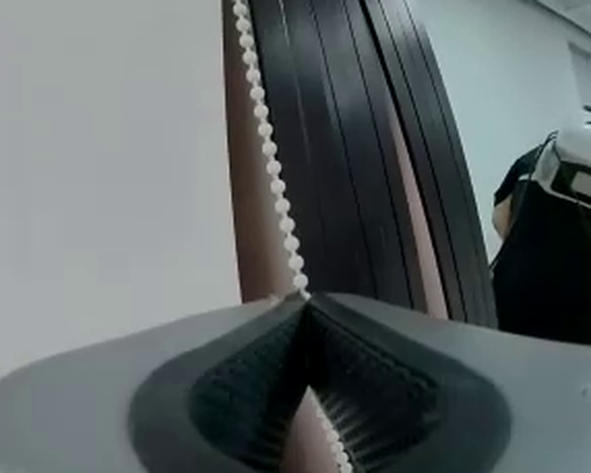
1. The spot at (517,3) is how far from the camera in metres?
1.77 m
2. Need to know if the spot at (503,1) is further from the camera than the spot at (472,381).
yes
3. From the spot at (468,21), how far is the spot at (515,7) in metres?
0.84 m
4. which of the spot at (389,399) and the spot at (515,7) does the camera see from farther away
the spot at (515,7)
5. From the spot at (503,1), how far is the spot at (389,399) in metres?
2.91 m
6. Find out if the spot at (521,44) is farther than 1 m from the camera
yes
